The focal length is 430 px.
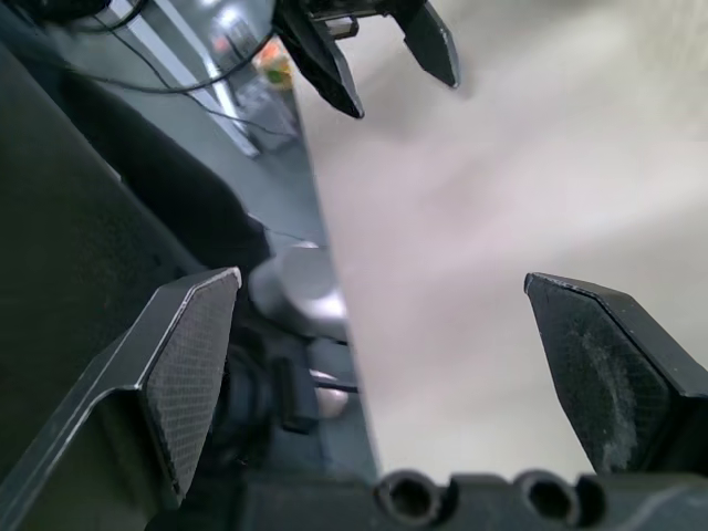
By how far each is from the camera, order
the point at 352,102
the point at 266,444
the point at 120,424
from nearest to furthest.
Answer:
the point at 120,424
the point at 352,102
the point at 266,444

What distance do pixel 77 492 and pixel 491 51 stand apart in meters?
0.310

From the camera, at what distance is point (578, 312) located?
8.2cm

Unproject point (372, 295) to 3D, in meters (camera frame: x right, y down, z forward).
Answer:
(0.011, 0.020, 0.250)

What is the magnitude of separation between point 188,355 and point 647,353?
7.3cm

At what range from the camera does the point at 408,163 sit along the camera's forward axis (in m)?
0.275

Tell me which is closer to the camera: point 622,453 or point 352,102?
point 622,453

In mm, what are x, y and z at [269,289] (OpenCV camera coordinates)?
(-81, 27, 418)

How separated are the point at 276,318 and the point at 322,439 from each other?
0.118 m

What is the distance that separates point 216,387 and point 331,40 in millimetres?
207

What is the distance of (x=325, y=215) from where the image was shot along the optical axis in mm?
291

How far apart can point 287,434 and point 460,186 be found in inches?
8.87

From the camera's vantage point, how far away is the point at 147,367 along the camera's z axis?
0.062 m

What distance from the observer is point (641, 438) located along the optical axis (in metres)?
0.065

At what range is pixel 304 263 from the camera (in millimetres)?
438

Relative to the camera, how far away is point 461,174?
255 millimetres

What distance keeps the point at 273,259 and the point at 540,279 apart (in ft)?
1.203

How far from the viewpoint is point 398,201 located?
268 millimetres

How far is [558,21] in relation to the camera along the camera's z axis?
271 mm

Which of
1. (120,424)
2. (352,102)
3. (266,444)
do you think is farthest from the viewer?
(266,444)

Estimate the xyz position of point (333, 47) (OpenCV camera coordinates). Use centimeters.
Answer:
(-1.0, -11.5, 23.2)

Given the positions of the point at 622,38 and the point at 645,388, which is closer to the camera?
the point at 645,388
